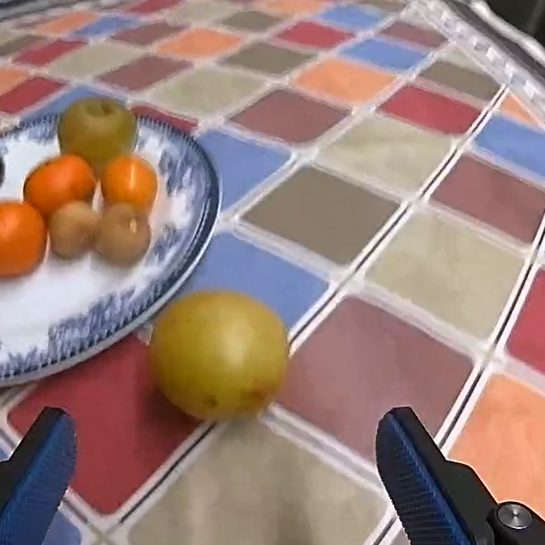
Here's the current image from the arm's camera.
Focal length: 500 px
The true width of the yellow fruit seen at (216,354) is 5 centimeters.
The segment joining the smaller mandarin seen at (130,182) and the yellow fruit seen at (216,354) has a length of 13 centimeters.
